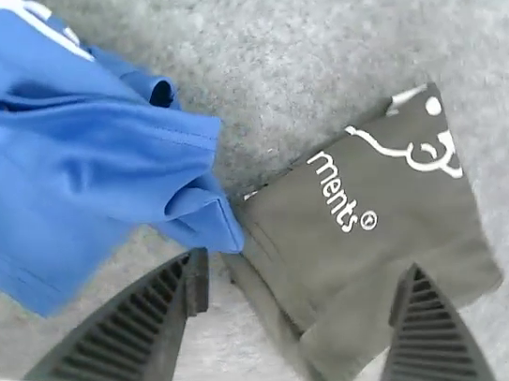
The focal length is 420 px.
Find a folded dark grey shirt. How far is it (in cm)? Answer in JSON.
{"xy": [377, 240], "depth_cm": 29.0}
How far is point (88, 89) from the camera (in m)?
0.193
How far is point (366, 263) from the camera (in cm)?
29.1
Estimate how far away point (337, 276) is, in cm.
28.5
